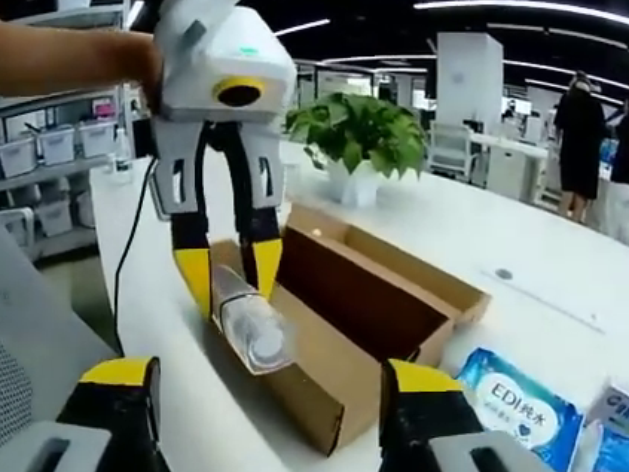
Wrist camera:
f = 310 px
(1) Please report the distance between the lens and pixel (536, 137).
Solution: Approximately 412.4 cm.
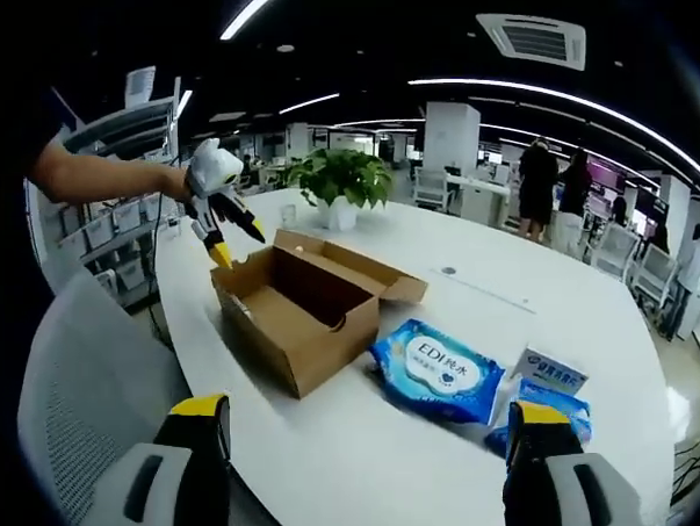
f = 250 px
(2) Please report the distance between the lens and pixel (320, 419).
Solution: Approximately 25.0 cm.
